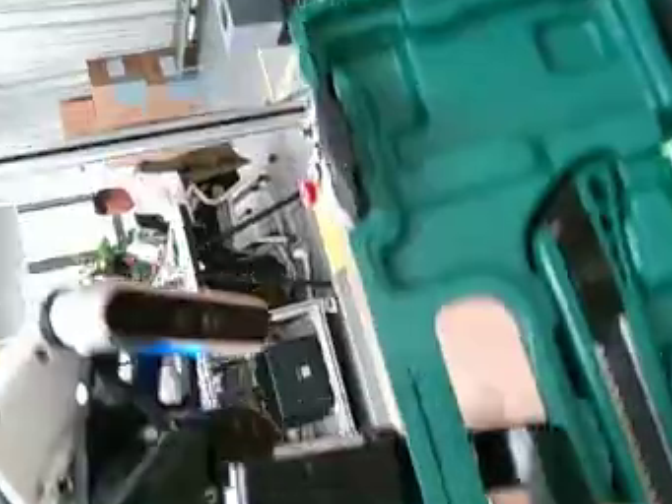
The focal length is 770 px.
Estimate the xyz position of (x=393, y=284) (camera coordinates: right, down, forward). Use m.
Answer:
(0.021, 0.011, 0.274)

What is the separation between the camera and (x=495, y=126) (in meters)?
0.286

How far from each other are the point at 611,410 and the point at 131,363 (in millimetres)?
189

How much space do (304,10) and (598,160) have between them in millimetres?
125

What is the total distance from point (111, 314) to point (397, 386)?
4.98 inches

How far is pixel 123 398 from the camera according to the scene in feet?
1.063

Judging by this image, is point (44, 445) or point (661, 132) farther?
point (44, 445)

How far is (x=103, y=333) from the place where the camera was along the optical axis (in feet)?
1.050

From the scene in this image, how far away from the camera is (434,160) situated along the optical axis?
0.932 feet

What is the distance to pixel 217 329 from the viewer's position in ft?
1.103

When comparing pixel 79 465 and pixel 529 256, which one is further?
pixel 79 465

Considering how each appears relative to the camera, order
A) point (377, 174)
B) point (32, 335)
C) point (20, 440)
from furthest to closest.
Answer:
1. point (32, 335)
2. point (20, 440)
3. point (377, 174)

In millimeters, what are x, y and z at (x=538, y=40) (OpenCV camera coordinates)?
(80, -84, 291)

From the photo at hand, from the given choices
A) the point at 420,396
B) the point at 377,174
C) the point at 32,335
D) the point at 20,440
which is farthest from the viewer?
the point at 32,335

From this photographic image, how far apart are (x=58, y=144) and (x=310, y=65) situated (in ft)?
3.375

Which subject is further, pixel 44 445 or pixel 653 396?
pixel 44 445

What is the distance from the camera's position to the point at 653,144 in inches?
11.13

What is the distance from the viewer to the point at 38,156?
1203 mm

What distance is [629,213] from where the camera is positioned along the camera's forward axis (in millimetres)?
279

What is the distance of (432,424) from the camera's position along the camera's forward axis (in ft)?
0.845

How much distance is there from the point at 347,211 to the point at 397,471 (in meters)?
0.091

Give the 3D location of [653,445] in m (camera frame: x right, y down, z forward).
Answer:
(0.111, 0.068, 0.264)

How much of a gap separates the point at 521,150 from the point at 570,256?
0.044m
